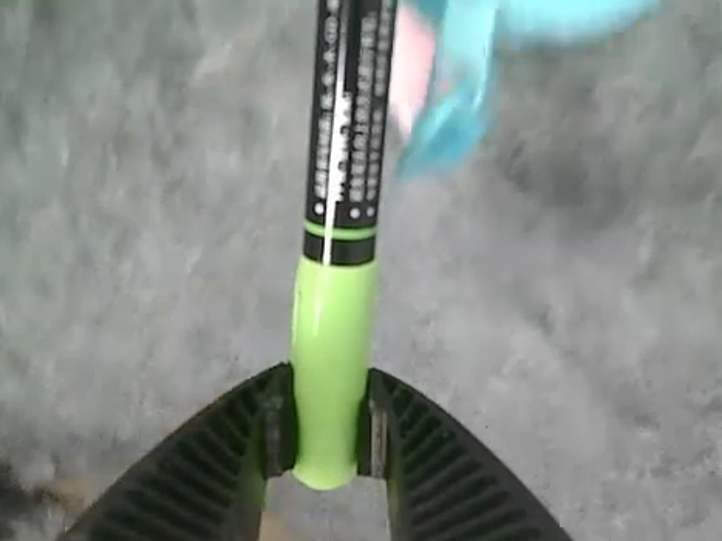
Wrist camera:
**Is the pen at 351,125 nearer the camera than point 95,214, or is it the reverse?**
The nearer one is the pen at 351,125.

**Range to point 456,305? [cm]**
Roughly 20 cm.

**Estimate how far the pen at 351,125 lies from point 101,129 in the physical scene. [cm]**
I get 10 cm.

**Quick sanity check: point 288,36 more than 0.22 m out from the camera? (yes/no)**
No.

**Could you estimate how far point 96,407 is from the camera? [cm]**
I'd say 23 cm.

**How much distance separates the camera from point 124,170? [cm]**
I'd say 19 cm.

